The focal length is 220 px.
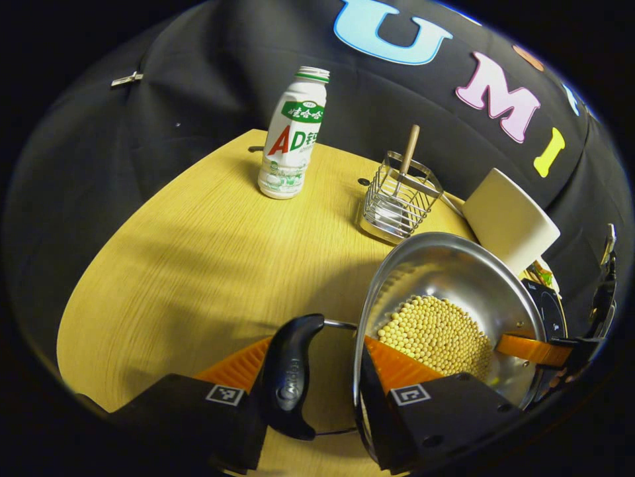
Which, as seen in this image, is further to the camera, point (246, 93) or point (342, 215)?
point (246, 93)

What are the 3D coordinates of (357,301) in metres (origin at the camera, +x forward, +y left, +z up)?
(0.197, -0.039, -0.070)

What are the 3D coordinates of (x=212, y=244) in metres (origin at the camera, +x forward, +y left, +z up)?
(0.193, 0.105, -0.006)

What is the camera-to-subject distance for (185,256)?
0.17 m

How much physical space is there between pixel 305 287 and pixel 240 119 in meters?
0.55

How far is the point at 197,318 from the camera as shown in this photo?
0.446 feet

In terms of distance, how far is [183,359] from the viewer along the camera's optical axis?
0.11 m

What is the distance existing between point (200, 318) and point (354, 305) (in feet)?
0.46

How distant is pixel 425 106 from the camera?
423 millimetres

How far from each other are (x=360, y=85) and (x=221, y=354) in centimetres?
65.0

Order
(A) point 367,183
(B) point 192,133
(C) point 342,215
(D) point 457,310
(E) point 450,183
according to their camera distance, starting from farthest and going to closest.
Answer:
(E) point 450,183, (B) point 192,133, (A) point 367,183, (C) point 342,215, (D) point 457,310

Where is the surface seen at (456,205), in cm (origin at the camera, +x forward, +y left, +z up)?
(49.0, -38.3, 10.7)

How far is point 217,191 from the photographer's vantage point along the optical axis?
254mm

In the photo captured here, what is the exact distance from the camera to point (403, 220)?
279mm

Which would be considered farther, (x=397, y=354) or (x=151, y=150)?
(x=151, y=150)

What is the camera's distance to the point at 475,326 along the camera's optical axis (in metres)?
0.20

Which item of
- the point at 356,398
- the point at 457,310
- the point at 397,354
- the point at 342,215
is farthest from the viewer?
the point at 342,215

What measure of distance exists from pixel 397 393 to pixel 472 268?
0.22 m

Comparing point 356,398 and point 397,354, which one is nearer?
point 356,398

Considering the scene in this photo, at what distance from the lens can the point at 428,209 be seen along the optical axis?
0.23 meters

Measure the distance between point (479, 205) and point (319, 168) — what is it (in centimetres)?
38.6

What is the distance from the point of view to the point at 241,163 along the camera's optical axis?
330 millimetres

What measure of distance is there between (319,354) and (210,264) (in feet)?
0.43
